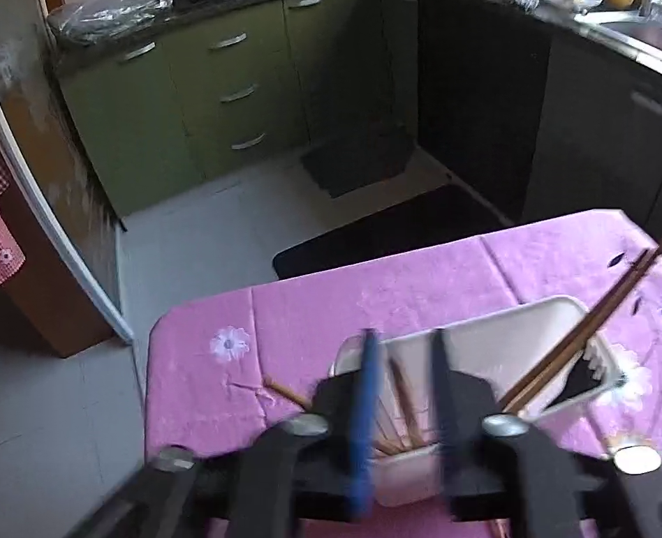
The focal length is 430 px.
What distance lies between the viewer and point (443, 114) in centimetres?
144.3

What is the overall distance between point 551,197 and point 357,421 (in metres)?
1.219

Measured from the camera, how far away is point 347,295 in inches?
17.43

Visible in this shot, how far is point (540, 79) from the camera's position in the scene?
0.932m

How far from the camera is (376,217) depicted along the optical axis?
5.158 ft

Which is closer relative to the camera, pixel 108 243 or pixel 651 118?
pixel 651 118

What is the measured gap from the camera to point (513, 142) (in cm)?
115.9

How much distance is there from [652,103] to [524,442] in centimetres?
91.9

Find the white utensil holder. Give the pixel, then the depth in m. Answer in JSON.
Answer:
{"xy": [518, 326], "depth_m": 0.221}

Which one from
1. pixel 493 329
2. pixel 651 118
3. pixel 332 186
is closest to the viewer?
pixel 493 329

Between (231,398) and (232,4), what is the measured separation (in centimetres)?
140.5

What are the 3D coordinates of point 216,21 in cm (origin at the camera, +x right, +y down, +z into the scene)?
(-44.2, -85.8, 130.6)

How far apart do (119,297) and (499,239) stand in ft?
4.471

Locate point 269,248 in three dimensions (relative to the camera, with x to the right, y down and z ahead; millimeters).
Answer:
(-226, -74, 1557)

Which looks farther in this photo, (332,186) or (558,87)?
(332,186)

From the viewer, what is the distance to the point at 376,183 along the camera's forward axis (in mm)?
1703

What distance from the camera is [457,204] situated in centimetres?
153.5

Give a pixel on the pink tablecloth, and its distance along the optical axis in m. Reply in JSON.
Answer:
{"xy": [336, 312], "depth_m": 0.430}

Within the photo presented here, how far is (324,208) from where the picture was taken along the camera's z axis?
166.2 centimetres
